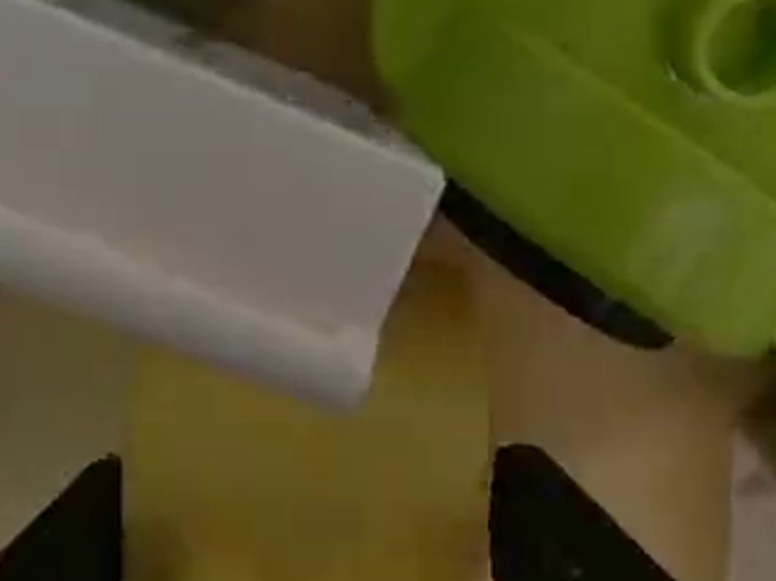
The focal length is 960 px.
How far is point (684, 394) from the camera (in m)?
0.101
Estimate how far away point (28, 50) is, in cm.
5.1
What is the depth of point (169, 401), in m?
0.083
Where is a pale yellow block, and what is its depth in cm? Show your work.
Position in the image: (306, 574)
Endpoints: (128, 499), (486, 499)
Span in the image = 486 − 128 = 358 px
Actual span ≈ 3.1 cm
Depth = focal length × actual span ÷ span in the image = 960 × 3.1 ÷ 358 = 8.3 cm
